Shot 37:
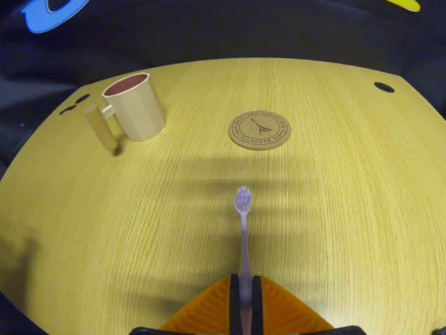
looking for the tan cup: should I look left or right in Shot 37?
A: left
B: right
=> A
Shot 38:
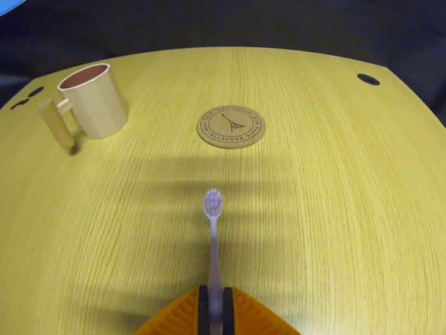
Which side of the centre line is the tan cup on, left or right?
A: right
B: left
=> B
